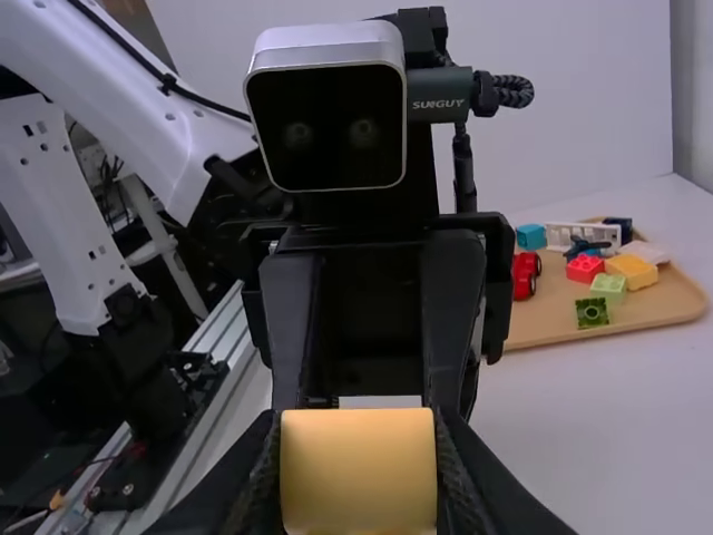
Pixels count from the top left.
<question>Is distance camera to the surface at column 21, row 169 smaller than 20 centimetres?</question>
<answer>no</answer>
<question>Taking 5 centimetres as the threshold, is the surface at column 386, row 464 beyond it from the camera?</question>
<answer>yes</answer>
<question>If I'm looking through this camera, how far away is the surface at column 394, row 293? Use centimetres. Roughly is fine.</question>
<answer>Close to 16 centimetres.</answer>
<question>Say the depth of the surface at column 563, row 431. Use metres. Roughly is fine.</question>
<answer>0.37 metres or so.</answer>
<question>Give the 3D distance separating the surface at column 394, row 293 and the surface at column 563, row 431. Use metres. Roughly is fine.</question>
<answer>Around 0.30 metres, point to point.</answer>
